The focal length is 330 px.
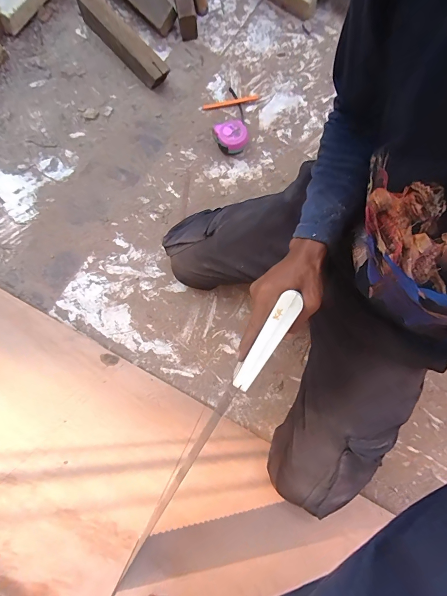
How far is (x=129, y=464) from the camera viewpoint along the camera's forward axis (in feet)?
1.75

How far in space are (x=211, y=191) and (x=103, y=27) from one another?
53.9cm

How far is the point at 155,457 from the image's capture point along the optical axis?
561 mm

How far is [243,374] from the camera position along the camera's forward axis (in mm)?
379

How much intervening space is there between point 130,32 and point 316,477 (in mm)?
1167

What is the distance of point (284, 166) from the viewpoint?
857 mm

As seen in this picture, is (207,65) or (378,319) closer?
(378,319)

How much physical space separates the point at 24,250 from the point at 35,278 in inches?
3.13

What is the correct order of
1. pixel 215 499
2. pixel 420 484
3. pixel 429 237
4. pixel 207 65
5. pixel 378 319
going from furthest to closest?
pixel 207 65 > pixel 420 484 > pixel 215 499 > pixel 378 319 > pixel 429 237

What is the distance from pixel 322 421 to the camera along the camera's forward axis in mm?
528

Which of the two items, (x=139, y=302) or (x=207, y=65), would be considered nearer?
(x=139, y=302)

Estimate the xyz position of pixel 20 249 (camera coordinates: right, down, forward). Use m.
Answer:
(-0.497, -0.119, 0.808)

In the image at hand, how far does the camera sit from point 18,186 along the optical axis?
2.751 feet

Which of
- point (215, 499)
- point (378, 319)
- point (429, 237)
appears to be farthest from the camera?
point (215, 499)

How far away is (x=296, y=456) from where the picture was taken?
54.9 cm

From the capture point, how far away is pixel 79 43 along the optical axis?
93.0 centimetres

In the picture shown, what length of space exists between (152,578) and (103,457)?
0.18 meters

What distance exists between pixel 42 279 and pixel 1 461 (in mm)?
450

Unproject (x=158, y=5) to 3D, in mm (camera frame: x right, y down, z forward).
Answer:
(-196, -877, 987)

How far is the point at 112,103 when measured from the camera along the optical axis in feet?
2.89

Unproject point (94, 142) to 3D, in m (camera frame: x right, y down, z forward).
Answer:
(-0.337, -0.406, 0.863)

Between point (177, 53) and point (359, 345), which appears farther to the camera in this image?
point (177, 53)

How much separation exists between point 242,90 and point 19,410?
910mm
